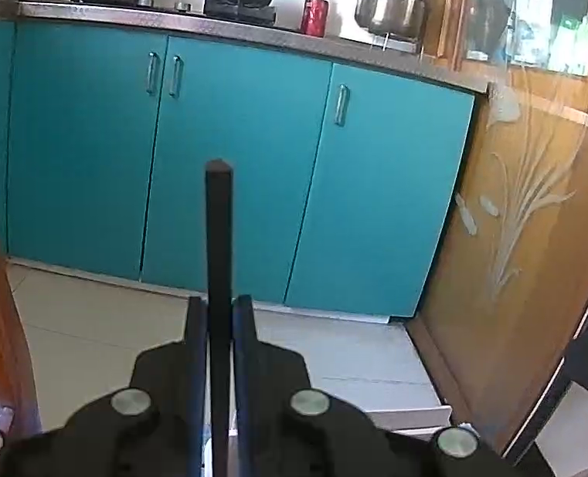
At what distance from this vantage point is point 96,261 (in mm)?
1294

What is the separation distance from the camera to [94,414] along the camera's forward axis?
7.5 cm

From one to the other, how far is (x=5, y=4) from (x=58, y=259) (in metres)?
0.748

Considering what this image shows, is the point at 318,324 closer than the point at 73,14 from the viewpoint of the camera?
No

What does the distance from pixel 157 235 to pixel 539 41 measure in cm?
113.7

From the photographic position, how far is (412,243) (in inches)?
53.91

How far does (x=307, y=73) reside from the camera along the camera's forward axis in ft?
3.760

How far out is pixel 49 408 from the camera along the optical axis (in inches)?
33.07

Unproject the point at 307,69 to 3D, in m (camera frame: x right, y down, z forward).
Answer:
(0.041, -0.423, 1.141)

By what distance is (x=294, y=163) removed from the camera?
1.236 metres

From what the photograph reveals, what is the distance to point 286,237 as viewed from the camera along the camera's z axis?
4.327ft

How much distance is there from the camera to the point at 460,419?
3.548 feet

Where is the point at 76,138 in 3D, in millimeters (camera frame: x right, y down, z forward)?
(-574, -262, 1142)

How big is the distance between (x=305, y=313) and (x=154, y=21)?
0.938m

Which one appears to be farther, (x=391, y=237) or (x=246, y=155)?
(x=391, y=237)

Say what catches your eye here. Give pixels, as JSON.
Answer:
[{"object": "black chopstick", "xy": [219, 252]}, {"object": "teal cabinets", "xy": [244, 174]}]

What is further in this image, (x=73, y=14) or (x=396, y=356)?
(x=396, y=356)

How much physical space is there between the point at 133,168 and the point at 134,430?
120.9 centimetres
